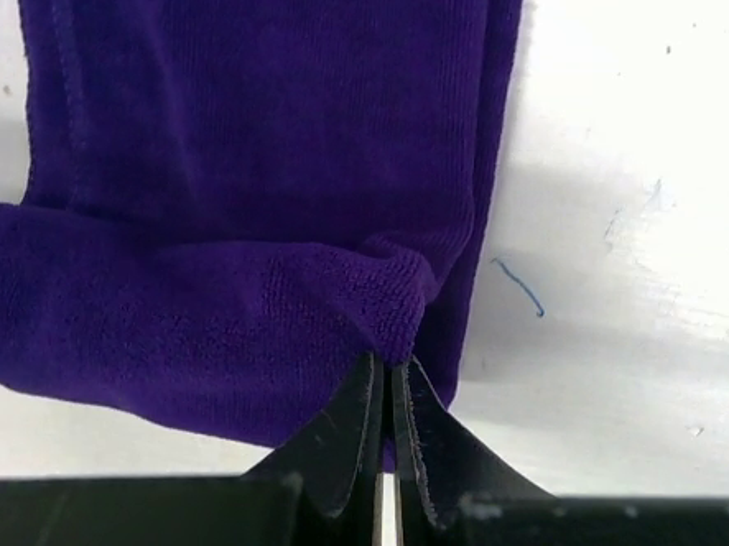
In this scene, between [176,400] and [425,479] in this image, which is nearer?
[425,479]

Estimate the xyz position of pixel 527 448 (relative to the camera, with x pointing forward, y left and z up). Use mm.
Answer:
(216, -56, -60)

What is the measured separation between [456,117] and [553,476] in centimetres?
12.5

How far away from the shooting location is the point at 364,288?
152 mm

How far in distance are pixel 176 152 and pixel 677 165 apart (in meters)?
0.149

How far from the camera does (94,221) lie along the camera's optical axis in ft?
0.646

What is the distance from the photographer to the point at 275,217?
20.2cm

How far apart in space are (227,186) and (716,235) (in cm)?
14.6

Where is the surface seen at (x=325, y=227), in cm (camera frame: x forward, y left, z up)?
(19.9, 1.2, 1.4)

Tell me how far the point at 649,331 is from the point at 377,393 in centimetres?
11.5

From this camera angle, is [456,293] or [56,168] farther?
[56,168]

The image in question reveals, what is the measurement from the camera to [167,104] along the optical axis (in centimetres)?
20.1

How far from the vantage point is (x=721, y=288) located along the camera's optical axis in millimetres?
185

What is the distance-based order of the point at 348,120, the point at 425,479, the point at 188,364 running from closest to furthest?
the point at 425,479, the point at 188,364, the point at 348,120

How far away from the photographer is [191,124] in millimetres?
199

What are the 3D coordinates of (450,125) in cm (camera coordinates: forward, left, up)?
(18.2, -2.4, 4.1)

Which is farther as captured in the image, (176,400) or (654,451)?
(654,451)

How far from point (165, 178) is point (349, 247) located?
0.064 meters

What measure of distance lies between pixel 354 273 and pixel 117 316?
0.064 m

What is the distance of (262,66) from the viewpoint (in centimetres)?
19.1

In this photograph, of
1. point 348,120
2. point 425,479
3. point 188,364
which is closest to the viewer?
point 425,479

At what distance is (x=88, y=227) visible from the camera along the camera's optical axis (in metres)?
0.189

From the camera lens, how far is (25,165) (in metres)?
0.235
